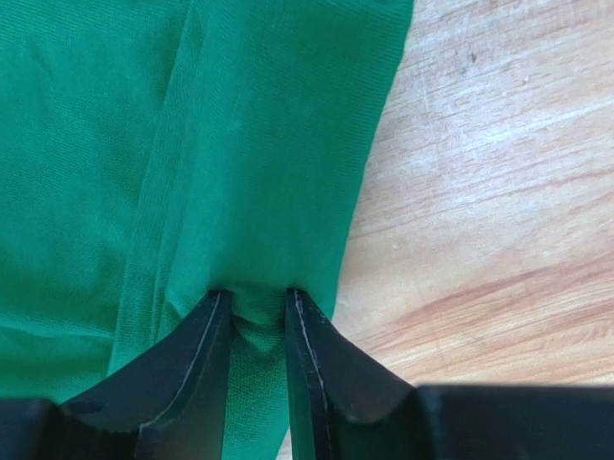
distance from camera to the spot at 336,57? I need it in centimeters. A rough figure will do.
13
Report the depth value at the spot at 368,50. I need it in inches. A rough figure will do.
5
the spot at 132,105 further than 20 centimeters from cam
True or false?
False
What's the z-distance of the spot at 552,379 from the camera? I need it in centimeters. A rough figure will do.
17
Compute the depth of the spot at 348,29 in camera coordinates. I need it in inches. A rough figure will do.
5
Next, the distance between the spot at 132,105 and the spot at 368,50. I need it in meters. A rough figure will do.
0.06
